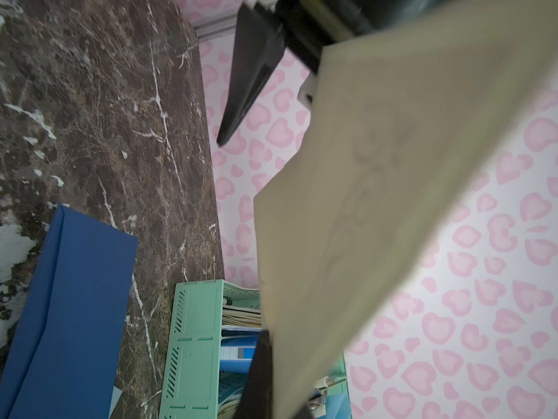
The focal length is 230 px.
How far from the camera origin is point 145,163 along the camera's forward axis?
368 mm

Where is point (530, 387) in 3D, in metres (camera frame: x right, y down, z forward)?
(0.570, 0.378, 0.553)

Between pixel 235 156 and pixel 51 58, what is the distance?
42.1 centimetres

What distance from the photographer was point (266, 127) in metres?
0.634

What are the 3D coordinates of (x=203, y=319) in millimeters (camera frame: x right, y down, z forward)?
(-122, 165, 371)

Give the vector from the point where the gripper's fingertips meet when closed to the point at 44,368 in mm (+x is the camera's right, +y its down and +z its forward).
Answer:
(-209, 83, 107)

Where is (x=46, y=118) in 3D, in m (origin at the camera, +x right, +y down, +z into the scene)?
(-0.241, -0.087, 0.233)

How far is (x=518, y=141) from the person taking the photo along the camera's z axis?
21.98 inches

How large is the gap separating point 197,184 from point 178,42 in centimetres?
29.7

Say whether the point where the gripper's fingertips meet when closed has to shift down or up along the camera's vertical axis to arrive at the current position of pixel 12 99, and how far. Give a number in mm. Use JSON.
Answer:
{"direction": "up", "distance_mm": 146}

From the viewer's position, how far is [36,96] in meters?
0.226

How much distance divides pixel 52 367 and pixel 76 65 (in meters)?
0.306

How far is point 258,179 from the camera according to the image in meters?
0.636

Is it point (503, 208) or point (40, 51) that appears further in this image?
point (503, 208)

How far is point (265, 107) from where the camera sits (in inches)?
24.98

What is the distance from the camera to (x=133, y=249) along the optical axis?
1.059ft

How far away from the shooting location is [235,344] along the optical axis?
368mm

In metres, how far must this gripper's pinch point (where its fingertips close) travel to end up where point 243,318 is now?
0.355

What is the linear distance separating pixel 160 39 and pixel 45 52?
0.846 feet

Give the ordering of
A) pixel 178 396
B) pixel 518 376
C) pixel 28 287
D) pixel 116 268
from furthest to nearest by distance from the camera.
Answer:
pixel 518 376 > pixel 178 396 > pixel 116 268 > pixel 28 287

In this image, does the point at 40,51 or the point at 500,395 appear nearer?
the point at 40,51

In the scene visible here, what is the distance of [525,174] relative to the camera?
0.556 metres

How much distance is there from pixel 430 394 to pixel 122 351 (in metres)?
0.685

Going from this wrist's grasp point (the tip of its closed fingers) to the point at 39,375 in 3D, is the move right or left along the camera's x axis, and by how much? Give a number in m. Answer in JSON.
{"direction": "left", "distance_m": 0.210}

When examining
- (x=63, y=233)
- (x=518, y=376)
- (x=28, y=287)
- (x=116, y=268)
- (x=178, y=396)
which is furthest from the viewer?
(x=518, y=376)

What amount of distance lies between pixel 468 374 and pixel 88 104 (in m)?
0.888

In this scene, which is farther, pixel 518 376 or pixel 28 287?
pixel 518 376
